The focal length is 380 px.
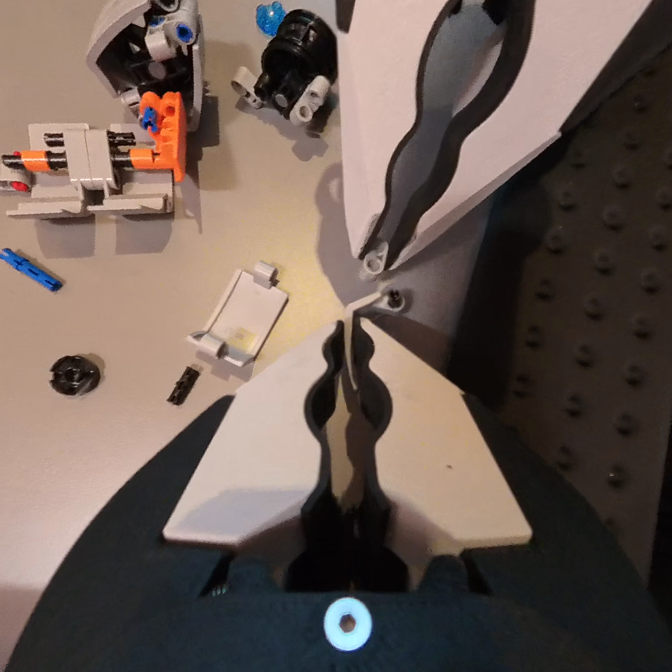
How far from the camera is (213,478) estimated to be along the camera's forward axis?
0.073 m

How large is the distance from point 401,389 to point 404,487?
3.0 cm

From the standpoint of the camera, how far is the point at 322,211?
7.08 inches

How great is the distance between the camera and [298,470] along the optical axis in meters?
0.074

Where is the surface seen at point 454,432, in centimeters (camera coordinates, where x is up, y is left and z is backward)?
(-2.2, -2.7, -8.2)

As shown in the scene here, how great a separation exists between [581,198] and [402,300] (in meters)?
0.096

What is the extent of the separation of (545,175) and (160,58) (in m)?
0.160

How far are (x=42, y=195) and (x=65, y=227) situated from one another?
0.015 meters

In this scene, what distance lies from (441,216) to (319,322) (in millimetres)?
70

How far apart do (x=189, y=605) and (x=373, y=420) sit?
6.5cm

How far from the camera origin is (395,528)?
2.62 inches

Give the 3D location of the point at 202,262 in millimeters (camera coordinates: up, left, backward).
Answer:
(31, 57, -170)

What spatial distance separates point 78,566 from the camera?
5.9 cm

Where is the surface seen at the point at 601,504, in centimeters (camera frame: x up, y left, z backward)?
(-6.7, -10.5, -14.0)

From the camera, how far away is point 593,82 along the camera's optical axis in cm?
9.5

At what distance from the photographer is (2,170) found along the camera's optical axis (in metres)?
0.163

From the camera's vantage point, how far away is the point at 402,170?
0.188 m

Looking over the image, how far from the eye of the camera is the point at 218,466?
0.075 metres
